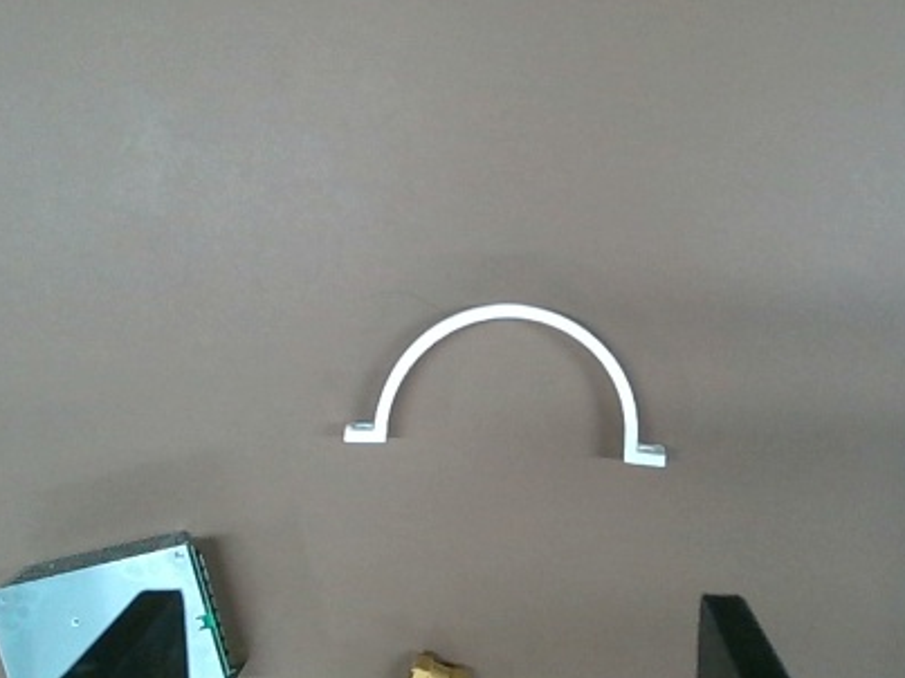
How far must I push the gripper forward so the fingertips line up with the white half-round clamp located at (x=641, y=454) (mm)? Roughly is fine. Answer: 366 mm.
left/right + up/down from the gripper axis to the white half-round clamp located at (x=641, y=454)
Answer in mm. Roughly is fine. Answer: Right by 98 mm; down by 57 mm.
